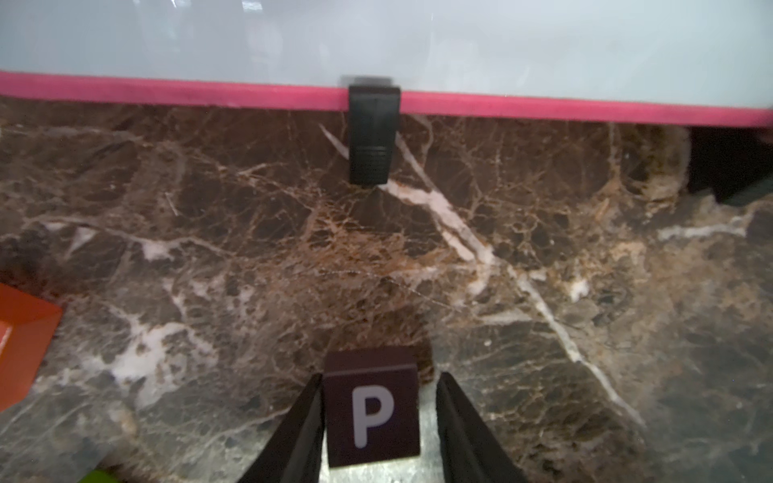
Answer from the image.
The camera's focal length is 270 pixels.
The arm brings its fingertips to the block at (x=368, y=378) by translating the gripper 0.3 centimetres to the left, 1.2 centimetres up and 0.6 centimetres back.
